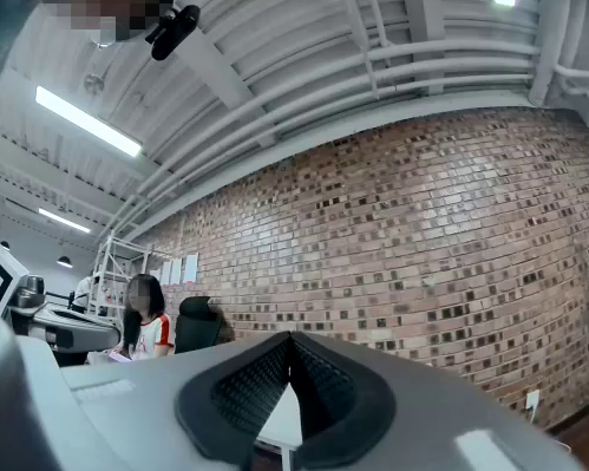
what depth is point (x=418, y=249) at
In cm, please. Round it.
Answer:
Approx. 80 cm
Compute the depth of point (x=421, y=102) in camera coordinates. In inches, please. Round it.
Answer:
Approx. 41 in
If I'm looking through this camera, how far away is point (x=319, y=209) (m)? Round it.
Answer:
Approx. 1.15 m
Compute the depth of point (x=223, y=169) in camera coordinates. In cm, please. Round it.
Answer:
Approx. 194 cm
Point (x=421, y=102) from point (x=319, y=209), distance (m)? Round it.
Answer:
Approx. 1.25 m
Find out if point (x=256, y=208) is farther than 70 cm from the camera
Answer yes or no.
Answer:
Yes
